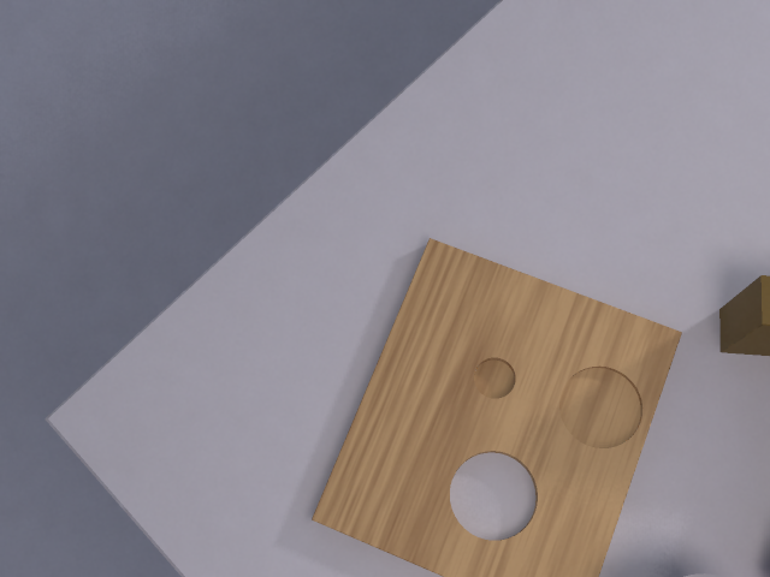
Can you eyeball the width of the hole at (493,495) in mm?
48 mm
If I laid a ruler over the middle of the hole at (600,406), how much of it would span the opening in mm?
46 mm
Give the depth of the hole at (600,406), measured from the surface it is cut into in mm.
5 mm
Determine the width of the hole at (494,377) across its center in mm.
24 mm
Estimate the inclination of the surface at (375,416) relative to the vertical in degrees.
90°
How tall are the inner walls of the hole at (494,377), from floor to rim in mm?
7 mm
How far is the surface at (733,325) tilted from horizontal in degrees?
90°
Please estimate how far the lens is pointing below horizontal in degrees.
74°
